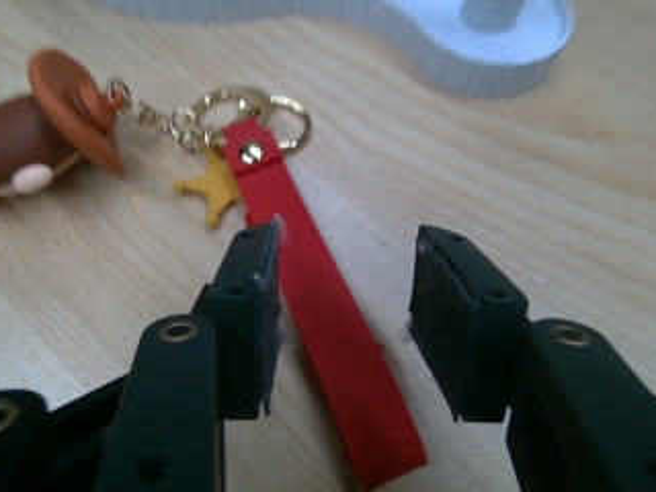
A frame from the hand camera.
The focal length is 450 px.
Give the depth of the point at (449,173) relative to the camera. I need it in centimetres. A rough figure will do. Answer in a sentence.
Along the camera's viewing axis, the point at (449,173) is 15 cm out.
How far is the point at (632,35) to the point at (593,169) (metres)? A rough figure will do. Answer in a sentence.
Going straight from the point at (632,35) to the point at (593,169) covers 0.07 m.
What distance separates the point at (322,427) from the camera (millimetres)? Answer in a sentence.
Relative to the camera, the point at (322,427) sits at a depth of 112 mm.
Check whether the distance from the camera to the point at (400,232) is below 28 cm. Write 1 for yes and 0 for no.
1
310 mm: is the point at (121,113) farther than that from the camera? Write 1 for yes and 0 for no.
0
